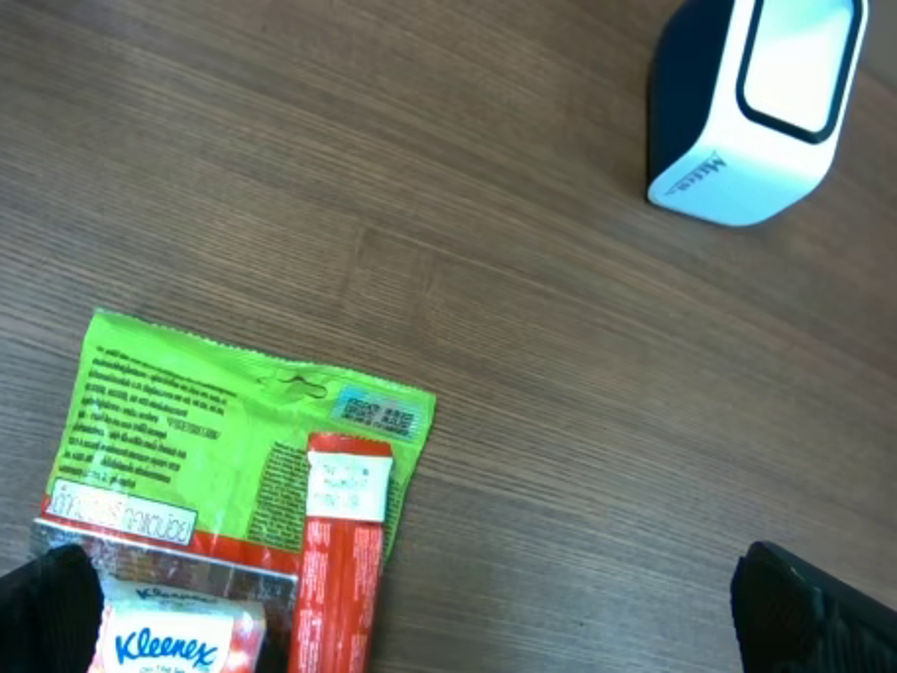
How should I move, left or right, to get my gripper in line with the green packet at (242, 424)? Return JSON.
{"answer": "left"}
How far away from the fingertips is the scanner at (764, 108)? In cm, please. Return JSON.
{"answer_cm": 32.8}
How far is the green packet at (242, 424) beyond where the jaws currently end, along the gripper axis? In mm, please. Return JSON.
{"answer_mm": 135}
